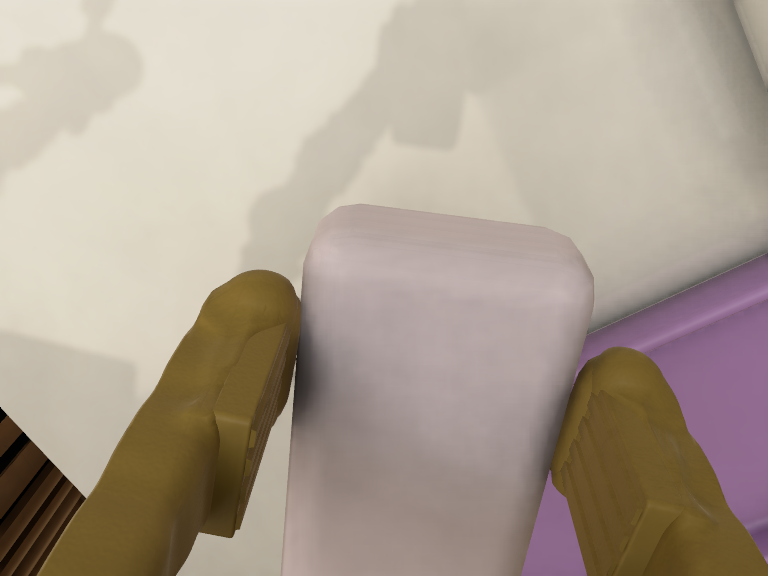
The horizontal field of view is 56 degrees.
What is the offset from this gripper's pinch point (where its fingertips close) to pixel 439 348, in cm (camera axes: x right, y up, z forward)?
(0.1, 0.7, -1.5)

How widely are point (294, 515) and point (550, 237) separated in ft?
0.236

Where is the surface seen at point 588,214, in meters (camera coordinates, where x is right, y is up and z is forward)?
(0.095, 0.034, 0.336)

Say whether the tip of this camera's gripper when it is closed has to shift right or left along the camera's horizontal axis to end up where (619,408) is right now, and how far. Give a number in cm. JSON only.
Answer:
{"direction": "right", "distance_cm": 3.0}

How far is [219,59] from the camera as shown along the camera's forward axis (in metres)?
0.316

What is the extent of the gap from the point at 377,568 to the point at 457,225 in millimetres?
69

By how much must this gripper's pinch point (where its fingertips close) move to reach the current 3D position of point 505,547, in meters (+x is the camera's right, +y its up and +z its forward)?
(0.015, -0.032, 0.003)

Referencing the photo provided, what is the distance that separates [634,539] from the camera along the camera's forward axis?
100mm

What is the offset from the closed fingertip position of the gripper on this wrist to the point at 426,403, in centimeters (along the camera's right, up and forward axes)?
(-0.1, -0.2, -1.0)

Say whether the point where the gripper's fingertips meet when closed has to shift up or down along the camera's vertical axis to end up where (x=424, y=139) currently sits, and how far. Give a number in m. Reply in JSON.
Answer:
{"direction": "up", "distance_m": 0.085}

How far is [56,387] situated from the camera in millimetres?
398

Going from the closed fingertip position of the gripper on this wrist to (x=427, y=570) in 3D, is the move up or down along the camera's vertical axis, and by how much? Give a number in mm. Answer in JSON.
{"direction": "down", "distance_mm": 38}

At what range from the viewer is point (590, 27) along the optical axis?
0.987 feet

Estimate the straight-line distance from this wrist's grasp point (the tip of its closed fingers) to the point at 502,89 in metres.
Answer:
0.212

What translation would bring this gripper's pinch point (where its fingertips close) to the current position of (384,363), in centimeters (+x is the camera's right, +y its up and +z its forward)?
(-0.9, 0.5, -1.3)

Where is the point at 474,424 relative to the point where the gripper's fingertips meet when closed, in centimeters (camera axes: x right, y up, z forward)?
(0.7, -0.6, -0.9)

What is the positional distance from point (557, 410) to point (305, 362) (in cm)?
4.5

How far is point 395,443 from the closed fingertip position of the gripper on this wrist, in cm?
1.4

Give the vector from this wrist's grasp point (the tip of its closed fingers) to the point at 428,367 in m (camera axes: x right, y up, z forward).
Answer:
(-0.001, 0.004, -0.013)

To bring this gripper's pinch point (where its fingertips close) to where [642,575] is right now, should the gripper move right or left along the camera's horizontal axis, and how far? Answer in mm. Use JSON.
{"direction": "right", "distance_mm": 28}
